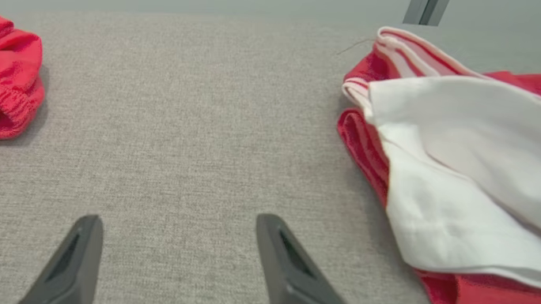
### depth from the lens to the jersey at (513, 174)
162 millimetres

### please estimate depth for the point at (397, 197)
163 millimetres

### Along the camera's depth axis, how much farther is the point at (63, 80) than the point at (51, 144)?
57 millimetres

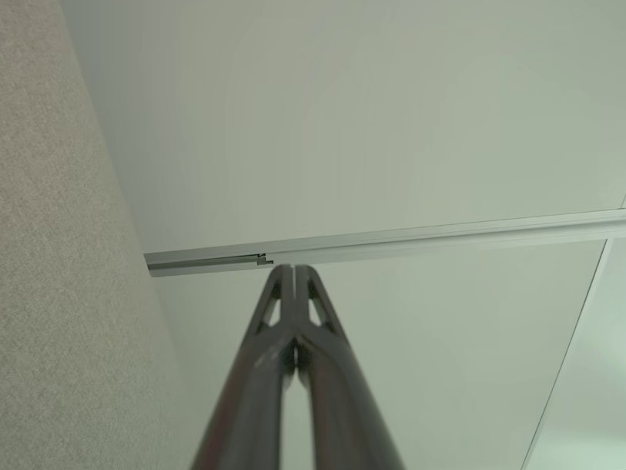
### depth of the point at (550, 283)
881 millimetres

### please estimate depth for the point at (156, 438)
384 millimetres

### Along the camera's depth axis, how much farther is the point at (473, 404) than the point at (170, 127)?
432 millimetres

